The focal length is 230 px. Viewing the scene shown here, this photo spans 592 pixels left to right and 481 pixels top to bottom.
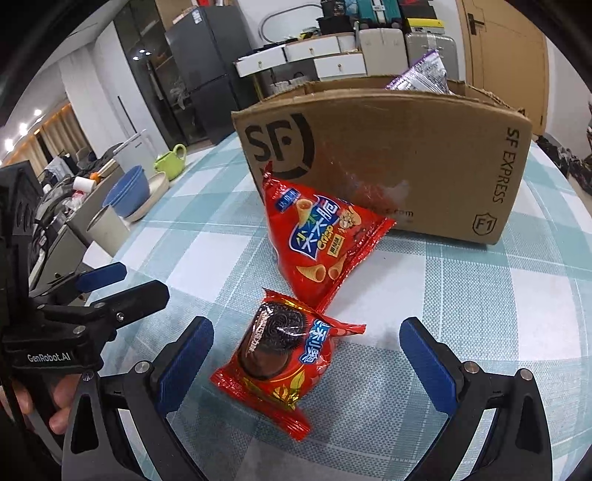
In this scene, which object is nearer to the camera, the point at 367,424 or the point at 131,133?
the point at 367,424

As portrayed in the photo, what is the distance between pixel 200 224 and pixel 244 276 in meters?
0.138

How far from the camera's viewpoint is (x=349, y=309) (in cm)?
15.1

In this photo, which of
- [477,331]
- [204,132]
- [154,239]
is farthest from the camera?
[204,132]

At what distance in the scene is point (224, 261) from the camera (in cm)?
22.3

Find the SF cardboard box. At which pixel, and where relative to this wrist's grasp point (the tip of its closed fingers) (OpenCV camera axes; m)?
[389,163], offset (0.048, -0.092, -0.008)

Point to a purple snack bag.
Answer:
(422, 74)

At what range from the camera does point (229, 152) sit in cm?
47.5

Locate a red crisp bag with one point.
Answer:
(320, 241)

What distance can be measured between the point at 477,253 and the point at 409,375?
0.113m

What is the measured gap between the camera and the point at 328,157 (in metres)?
0.135

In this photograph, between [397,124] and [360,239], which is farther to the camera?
[360,239]

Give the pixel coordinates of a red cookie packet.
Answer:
(281, 355)

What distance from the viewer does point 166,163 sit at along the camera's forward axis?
0.652 metres

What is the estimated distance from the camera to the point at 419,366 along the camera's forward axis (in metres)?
0.083

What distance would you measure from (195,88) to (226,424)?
2468 millimetres

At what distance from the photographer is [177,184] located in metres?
0.442

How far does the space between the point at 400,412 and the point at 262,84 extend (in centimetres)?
230.2

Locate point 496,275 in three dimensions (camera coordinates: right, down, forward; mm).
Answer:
(149, 15, 131)

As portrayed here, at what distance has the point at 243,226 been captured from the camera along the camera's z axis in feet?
0.833

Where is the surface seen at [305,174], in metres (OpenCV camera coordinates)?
(-0.001, -0.057, 0.153)
